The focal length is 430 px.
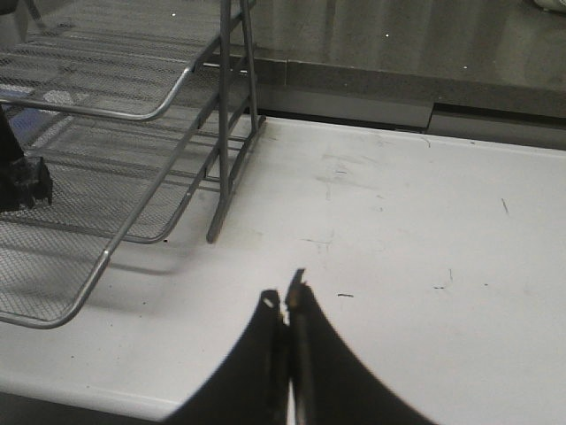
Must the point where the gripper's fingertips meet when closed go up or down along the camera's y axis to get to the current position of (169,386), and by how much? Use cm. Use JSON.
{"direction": "down", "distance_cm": 11.3}

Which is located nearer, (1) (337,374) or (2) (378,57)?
(1) (337,374)

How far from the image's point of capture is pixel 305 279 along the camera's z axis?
0.438 metres

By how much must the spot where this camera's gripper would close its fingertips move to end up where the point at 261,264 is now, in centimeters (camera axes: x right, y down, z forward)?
(-2.3, 3.2, 33.5)

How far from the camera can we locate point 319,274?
1.459 ft

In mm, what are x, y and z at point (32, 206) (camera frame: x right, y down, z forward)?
(-205, 4, 364)

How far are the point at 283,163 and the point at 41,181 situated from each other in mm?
314

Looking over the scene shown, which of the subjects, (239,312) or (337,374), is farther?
(239,312)

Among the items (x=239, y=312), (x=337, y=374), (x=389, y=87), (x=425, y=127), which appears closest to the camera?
(x=337, y=374)

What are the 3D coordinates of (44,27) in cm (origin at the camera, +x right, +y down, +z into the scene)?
(-27.4, -20.2, 51.0)

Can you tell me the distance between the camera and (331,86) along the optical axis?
641 mm

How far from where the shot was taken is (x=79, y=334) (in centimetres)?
37.8

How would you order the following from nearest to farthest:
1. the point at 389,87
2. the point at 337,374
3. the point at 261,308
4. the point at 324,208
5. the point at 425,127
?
the point at 337,374
the point at 261,308
the point at 324,208
the point at 389,87
the point at 425,127

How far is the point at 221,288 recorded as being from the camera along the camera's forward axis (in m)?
0.425

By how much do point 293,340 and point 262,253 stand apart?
374 millimetres

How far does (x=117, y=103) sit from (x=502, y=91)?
1.649 ft

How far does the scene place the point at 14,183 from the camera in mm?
349

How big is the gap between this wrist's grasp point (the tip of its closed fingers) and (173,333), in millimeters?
296

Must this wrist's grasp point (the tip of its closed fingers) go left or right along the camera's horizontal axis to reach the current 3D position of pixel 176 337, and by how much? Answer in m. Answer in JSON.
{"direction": "left", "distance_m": 0.093}

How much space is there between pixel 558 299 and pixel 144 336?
394 millimetres

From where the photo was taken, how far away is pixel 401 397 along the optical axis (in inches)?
13.70

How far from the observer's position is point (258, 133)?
0.647 meters

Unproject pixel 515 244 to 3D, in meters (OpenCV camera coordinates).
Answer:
(0.262, 0.047, 0.490)

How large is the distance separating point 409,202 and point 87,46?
0.410 metres

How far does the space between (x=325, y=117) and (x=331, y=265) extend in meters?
0.305

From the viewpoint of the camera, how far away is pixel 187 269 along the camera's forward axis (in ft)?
1.445

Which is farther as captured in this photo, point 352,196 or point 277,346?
point 352,196
